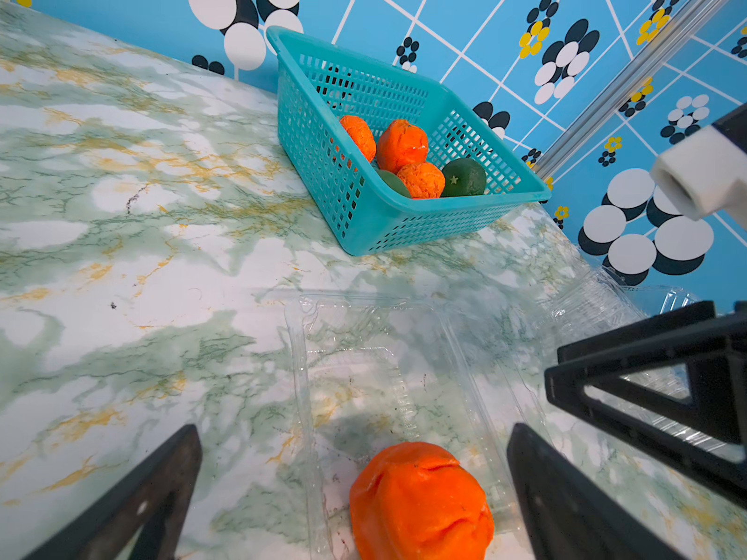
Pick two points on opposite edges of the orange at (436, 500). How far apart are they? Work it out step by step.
Physical size ≈ 7.2 cm
Edge pixels: (350, 500), (486, 500)
Size in pixels = 486 − 350 = 136 px
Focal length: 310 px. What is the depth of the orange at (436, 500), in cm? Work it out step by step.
Depth = focal length × physical size ÷ size in pixels = 310 × 7.2 ÷ 136 = 16.4 cm
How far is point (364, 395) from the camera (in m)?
0.244
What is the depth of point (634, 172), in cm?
65.8
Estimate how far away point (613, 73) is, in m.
0.684
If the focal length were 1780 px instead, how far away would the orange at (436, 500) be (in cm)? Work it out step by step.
Depth = focal length × physical size ÷ size in pixels = 1780 × 7.2 ÷ 136 = 94.2 cm
